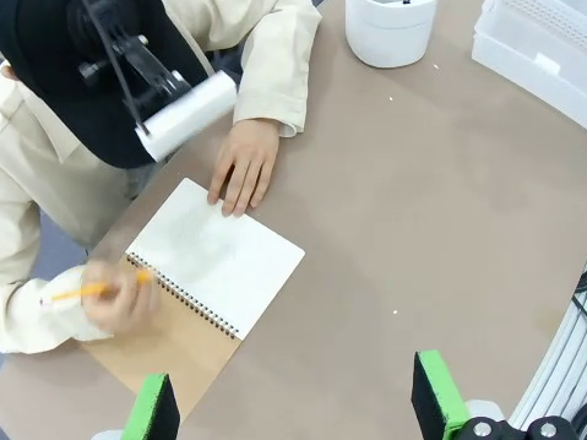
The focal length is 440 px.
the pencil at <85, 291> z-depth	483 millimeters
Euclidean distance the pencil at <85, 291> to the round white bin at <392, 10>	548 millimeters
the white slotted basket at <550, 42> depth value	699 millimeters
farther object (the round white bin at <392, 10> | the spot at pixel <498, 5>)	the spot at pixel <498, 5>
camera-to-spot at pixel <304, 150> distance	631 millimeters
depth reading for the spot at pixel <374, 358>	519 millimeters
